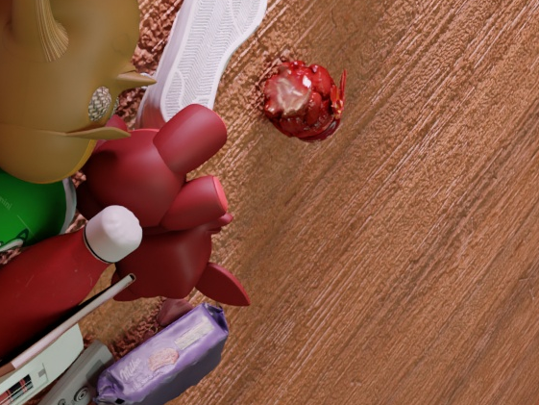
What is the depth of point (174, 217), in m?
0.780
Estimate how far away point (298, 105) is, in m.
1.033
